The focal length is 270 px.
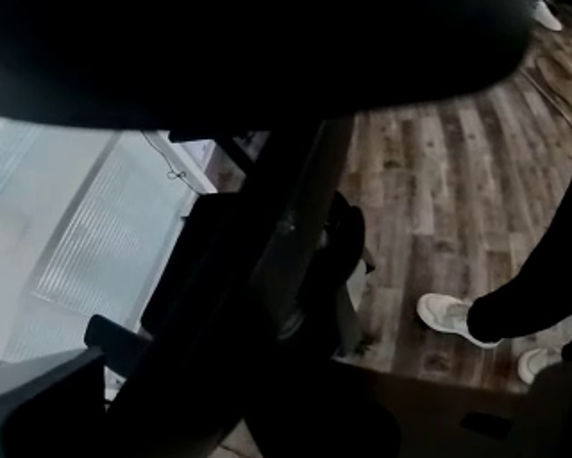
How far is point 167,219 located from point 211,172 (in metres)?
0.45

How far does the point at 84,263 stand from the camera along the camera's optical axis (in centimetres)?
87.8

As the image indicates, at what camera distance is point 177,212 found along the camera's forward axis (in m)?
1.40

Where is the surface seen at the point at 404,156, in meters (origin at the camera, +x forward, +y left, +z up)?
(1.281, -0.559, 0.322)

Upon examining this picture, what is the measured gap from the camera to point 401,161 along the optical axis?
1273 mm

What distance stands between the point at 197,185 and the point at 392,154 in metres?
0.91

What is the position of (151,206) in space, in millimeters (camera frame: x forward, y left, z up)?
(1209, 654, 114)

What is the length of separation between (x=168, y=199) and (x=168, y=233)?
188mm

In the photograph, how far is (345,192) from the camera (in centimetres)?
129.8

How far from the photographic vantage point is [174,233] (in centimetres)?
138.9

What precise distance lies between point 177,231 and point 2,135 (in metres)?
1.00

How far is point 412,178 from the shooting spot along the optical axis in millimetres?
1220

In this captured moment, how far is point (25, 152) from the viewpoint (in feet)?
2.00

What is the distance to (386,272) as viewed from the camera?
3.532 feet

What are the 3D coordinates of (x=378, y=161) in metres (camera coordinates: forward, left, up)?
(1.315, -0.440, 0.306)

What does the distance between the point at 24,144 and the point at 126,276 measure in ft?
2.45

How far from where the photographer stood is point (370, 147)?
4.478 ft
